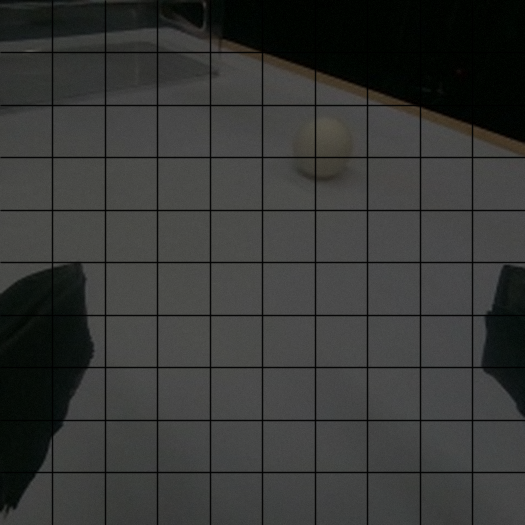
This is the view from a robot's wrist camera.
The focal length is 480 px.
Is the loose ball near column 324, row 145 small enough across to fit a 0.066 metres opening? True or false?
true
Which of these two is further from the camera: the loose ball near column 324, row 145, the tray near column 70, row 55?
the tray
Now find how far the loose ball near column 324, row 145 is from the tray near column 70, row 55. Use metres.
0.229 metres
